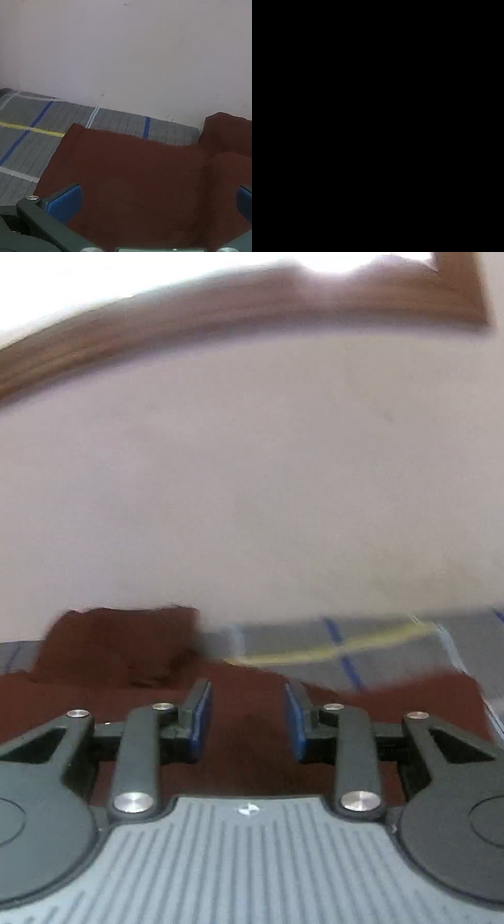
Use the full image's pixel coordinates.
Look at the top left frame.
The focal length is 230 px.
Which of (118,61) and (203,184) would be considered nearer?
(203,184)

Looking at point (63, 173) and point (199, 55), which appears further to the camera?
point (199, 55)

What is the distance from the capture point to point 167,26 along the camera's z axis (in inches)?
15.51

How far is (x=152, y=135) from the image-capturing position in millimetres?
413

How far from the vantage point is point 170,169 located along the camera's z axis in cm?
29.9

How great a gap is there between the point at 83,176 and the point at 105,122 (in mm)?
169

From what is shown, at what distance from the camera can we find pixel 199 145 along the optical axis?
14.08 inches

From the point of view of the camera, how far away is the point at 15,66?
1.693ft

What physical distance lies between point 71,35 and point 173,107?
0.850ft

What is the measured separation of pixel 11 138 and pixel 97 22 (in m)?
0.267

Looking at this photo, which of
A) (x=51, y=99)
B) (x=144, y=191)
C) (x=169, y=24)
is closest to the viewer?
(x=144, y=191)

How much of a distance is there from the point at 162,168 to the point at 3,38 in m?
0.487

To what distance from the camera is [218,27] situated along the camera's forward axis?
0.369 metres

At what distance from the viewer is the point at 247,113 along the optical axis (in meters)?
0.426

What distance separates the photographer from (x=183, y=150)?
33.4 cm

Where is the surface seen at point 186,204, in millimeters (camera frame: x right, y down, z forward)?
(68, 91, 254)

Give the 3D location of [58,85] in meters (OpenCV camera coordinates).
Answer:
(-0.153, -0.090, 0.508)
